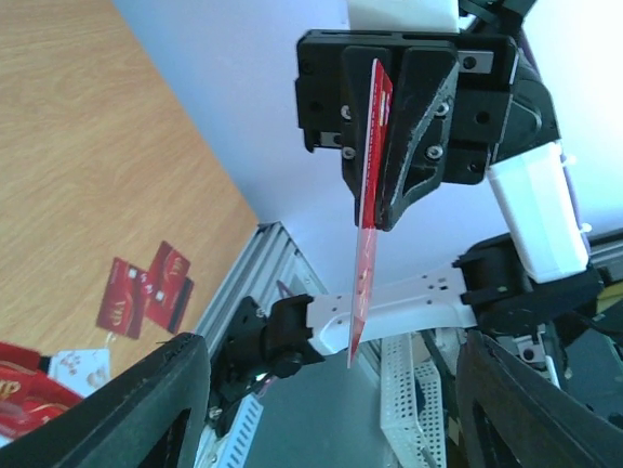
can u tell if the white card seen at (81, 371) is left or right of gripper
left

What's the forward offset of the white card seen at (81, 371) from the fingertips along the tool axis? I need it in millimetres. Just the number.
224

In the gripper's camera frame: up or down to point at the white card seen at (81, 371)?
down

